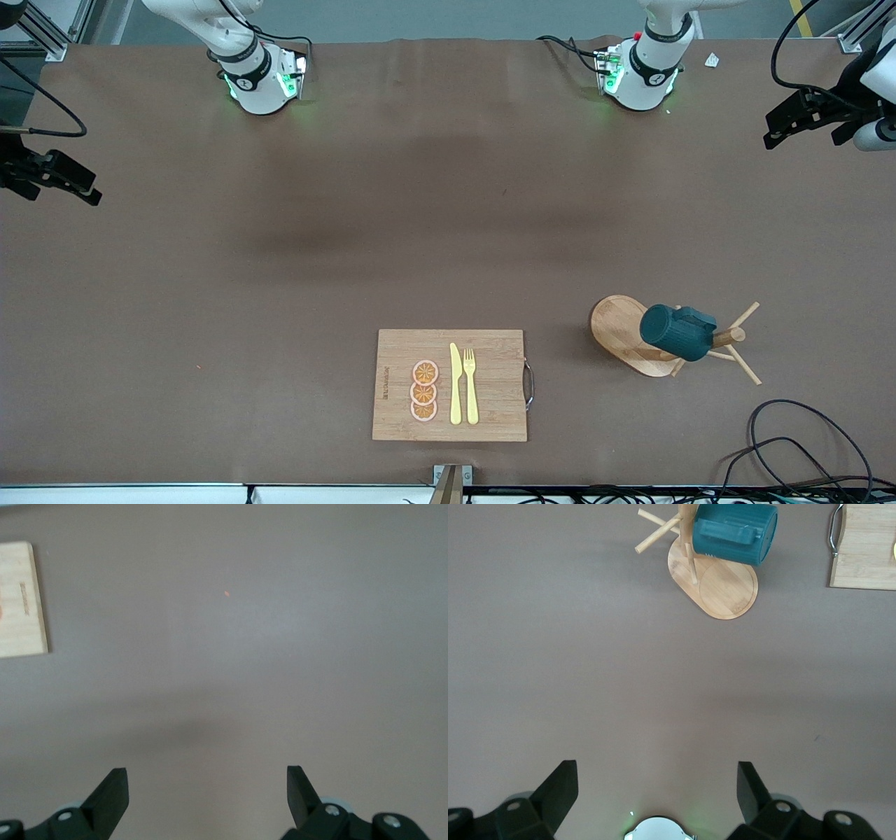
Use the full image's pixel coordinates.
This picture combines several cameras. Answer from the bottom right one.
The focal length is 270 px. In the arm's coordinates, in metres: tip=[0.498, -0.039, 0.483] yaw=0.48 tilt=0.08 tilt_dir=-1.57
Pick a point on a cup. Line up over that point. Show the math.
Cup: pixel (734, 532)
Where the gripper would land: (678, 668)
Error right in the image ≈ 0.082 m
Error up in the image ≈ 0.205 m
Image right, in the arm's axes = (cos(yaw), sin(yaw)) = (cos(0.48), sin(0.48)) = (0.887, 0.462)
Image up, in the arm's axes = (-sin(yaw), cos(yaw)) = (-0.462, 0.887)
Move = error right × image right + error up × image up = 0.082 × (0.887, 0.462) + 0.205 × (-0.462, 0.887) = (-0.022, 0.220) m
New position = tip + move = (0.498, -0.039) + (-0.022, 0.220) = (0.476, 0.181) m
Distance to move = √((-0.022)² + 0.220²) = 0.221 m
Lined up already (within 0.02 m)? 0.221 ≥ 0.02, so no
